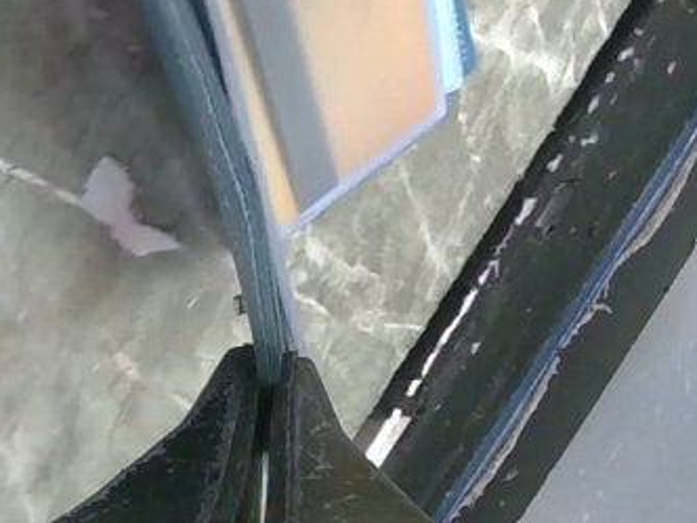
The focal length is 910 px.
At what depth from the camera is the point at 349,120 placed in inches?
8.46

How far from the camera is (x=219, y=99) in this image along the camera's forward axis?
0.589 feet

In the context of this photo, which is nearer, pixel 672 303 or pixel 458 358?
pixel 458 358

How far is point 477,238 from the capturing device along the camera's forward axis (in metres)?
0.292

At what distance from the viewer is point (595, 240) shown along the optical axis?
1.101 ft

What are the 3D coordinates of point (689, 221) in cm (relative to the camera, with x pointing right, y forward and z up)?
(13.6, 36.7, 1.6)

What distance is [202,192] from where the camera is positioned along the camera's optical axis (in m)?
0.214

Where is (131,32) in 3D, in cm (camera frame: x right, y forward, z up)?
(-4.5, 18.5, 4.7)

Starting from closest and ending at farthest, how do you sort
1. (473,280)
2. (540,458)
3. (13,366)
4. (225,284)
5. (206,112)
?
1. (206,112)
2. (13,366)
3. (225,284)
4. (473,280)
5. (540,458)

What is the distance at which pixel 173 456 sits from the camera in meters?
0.097

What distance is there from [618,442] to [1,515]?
0.963ft

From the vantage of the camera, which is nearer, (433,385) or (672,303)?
(433,385)

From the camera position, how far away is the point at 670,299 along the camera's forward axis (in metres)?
0.391

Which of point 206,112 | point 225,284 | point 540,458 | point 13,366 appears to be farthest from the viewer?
point 540,458

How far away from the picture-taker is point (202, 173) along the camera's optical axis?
0.212 m

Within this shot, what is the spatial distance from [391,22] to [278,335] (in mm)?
100

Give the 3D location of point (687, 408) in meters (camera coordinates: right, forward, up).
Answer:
(0.170, 0.460, -0.074)

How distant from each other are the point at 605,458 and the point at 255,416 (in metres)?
0.343

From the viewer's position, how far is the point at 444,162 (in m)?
0.265

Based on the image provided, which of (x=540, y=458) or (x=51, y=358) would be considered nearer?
(x=51, y=358)

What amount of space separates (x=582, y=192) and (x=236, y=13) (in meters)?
0.175

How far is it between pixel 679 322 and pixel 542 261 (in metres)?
0.123

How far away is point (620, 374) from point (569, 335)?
62 millimetres
